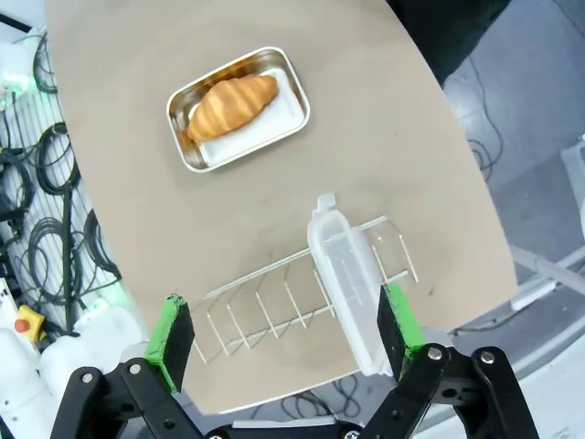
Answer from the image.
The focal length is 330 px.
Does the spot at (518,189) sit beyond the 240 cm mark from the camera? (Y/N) N
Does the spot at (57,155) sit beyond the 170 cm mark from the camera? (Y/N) N
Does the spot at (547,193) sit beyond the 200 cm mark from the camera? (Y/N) N
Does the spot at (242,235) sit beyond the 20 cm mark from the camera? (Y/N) Y
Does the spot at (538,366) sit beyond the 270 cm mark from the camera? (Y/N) N
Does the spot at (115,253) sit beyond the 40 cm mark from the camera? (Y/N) Y
